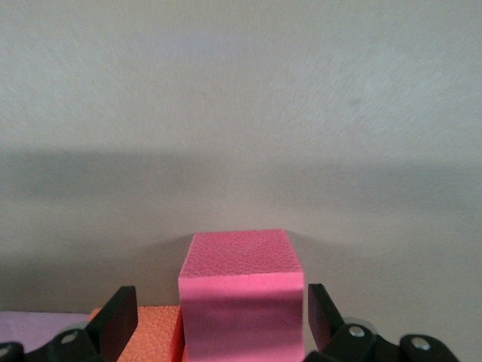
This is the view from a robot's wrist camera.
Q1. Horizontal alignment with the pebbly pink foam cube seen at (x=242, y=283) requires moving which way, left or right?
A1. right

